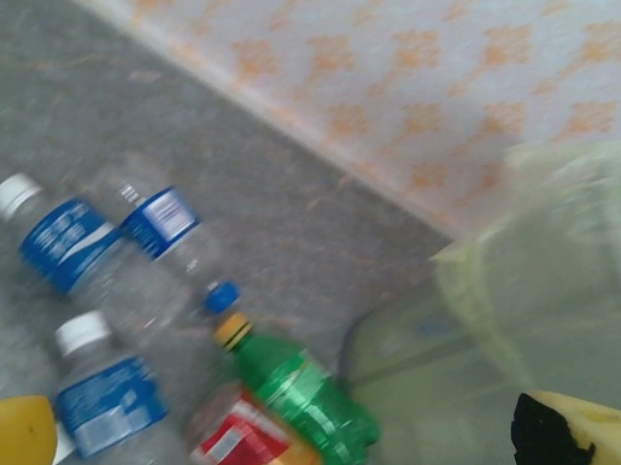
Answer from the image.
(1) I need to line up with the red label located at (249, 440). How far sideways? [centimetres]
Solution: 2.1 cm to the left
(2) which way in the cam pic up or down so the jaws face the red label located at (249, 440)
Solution: down
(3) How far to go forward till I'm level with the red label located at (249, 440)? [centimetres]
Solution: 17.1 cm
(4) How far back from the lens is the green bottle located at (277, 369)? [centimetres]
Solution: 38.4 cm
